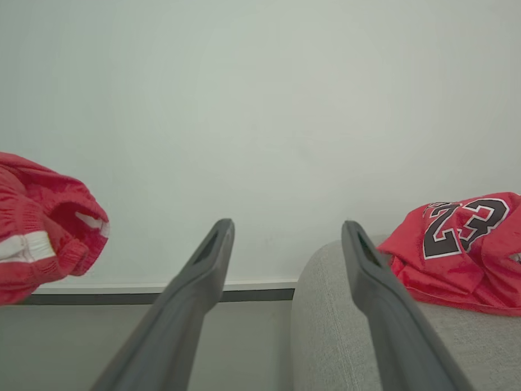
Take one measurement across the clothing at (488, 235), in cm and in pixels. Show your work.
Actual size ≈ 12.7 cm
Edge pixels: (475, 310), (496, 193)
Size in pixels = sqrt((496 - 475)^2 + (310 - 193)^2) = 119 px
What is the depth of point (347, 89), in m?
0.583
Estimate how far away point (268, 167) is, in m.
0.644
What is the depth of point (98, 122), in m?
0.581
